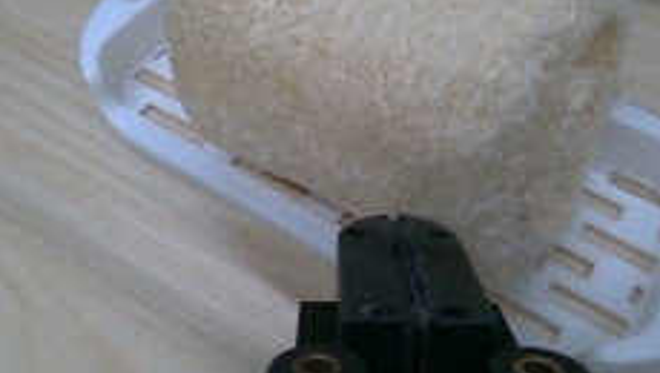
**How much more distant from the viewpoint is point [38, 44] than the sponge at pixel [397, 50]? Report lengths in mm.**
Approx. 92 mm

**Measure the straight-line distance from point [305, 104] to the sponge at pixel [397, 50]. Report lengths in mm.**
Approx. 18 mm

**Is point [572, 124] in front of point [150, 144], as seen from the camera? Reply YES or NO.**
YES

